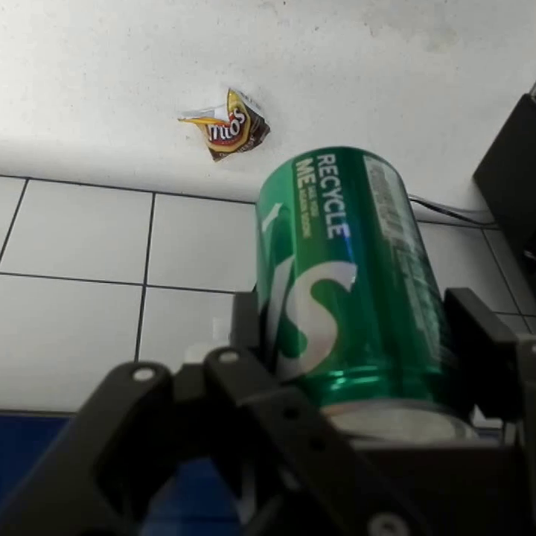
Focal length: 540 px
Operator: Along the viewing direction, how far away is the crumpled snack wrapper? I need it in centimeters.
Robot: 75.0 centimetres.
